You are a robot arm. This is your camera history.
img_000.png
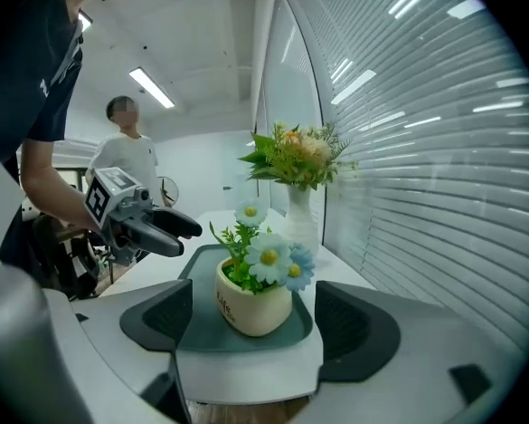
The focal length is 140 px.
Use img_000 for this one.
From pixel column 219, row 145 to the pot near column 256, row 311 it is 3564 mm.
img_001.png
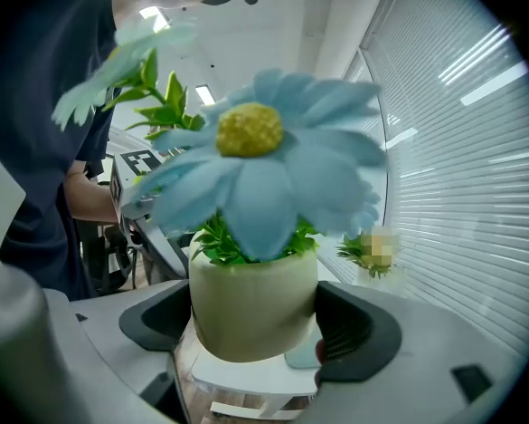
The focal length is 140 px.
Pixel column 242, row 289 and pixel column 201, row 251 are 35 mm apart.
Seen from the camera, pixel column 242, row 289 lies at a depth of 66 mm.
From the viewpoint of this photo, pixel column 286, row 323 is 72 mm away.
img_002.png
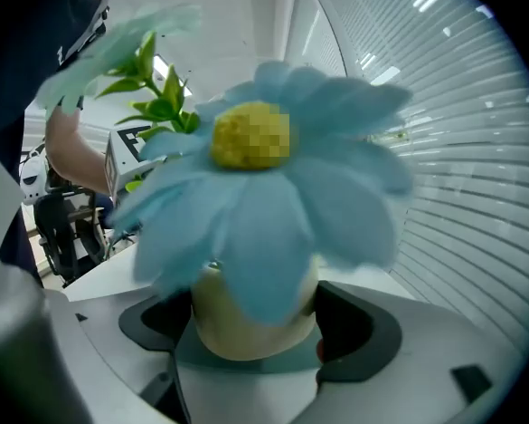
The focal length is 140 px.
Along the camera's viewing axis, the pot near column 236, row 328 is 64 mm out.
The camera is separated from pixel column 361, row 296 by 62 mm.
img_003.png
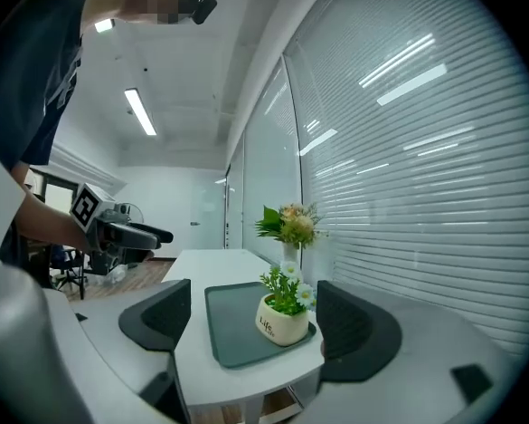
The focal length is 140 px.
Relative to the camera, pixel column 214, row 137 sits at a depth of 3346 mm.
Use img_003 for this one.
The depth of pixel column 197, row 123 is 2741 mm.
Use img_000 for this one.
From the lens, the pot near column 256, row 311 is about 148 mm away.
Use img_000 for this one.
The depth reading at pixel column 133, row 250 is 158 mm.
